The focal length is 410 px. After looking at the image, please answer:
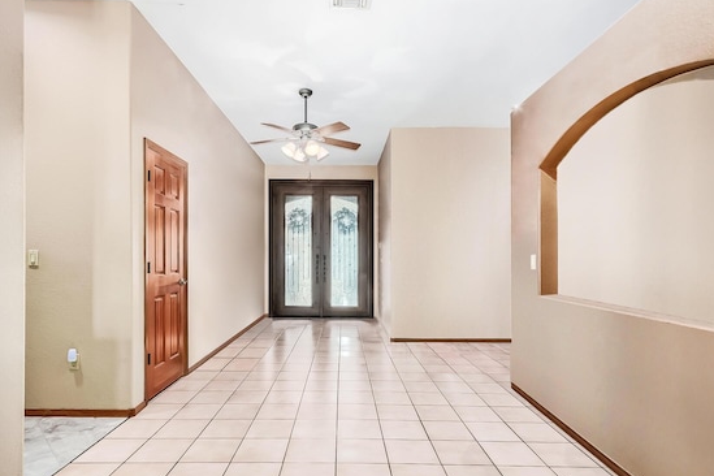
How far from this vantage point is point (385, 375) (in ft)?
13.4

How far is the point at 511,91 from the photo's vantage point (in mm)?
4543

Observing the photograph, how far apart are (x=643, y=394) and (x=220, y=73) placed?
4.19 metres

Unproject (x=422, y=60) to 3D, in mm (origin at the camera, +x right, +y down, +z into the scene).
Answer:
(597, -1630, 3817)

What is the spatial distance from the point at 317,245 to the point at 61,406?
5413mm

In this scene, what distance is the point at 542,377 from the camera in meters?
3.10

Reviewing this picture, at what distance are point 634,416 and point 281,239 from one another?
265 inches

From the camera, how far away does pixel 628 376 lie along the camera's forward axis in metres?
2.17

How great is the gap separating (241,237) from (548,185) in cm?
445

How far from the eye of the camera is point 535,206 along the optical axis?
326cm

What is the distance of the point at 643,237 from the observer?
3.15 metres

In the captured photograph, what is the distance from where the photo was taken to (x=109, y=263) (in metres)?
2.94

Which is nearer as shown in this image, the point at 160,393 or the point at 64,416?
the point at 64,416

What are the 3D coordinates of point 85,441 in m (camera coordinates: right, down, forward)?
(-1.74, 1.30, 2.56)

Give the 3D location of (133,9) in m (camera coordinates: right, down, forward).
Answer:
(-1.63, -1.66, 3.02)

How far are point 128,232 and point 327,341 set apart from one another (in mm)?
3398

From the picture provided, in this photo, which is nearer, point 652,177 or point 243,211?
point 652,177

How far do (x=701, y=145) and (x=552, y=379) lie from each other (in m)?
1.83

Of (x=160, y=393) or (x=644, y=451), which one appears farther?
(x=160, y=393)

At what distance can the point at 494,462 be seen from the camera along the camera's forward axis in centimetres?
235

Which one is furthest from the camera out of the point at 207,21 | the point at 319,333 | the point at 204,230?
the point at 319,333

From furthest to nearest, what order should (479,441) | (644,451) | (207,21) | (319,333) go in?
1. (319,333)
2. (207,21)
3. (479,441)
4. (644,451)

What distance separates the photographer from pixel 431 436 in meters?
2.68
